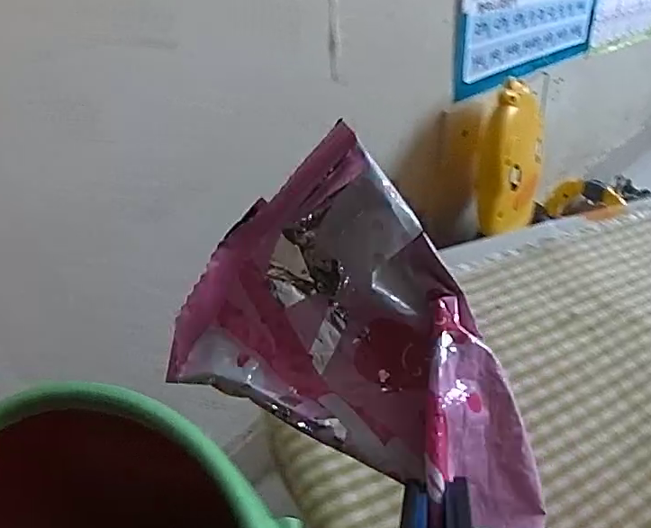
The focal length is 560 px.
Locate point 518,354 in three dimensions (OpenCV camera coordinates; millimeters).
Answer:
(109, 50, 297)

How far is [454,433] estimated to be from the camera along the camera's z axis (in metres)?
0.118

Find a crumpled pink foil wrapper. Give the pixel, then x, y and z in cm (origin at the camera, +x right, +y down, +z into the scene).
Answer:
[353, 314], at (0.7, 1.2, 13.6)

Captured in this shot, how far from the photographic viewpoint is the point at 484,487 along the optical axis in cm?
11.9

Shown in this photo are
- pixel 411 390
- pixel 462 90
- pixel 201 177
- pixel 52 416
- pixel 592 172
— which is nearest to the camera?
pixel 411 390

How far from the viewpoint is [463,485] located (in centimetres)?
10.5

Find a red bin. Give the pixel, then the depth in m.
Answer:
[65, 512], 0.314 m

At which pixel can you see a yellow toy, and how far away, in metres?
(515, 152), 0.673 metres

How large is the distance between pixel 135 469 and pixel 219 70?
1.032 feet

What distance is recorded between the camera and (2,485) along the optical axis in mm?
277

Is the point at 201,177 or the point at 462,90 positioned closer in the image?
the point at 201,177

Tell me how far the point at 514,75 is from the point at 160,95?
0.538m

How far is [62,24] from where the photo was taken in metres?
0.330

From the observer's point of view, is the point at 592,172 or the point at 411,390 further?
the point at 592,172

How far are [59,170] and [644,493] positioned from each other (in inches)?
17.03

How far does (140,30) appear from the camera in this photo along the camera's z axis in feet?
1.233

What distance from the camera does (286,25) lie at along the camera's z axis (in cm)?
46.4

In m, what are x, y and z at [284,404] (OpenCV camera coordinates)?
(-0.011, 0.034, 0.132)

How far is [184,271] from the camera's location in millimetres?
513

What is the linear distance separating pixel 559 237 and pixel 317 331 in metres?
0.294
